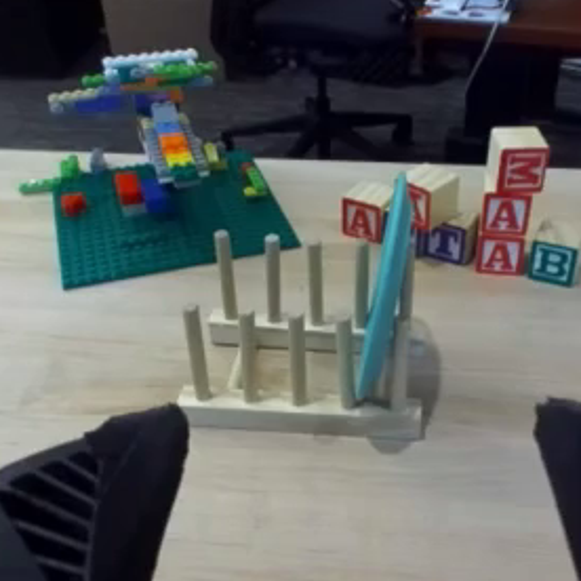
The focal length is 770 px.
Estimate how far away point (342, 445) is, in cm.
39.2
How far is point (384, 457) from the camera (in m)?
0.384
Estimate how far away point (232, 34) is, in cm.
214.6
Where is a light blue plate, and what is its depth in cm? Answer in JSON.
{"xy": [396, 245], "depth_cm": 33.3}
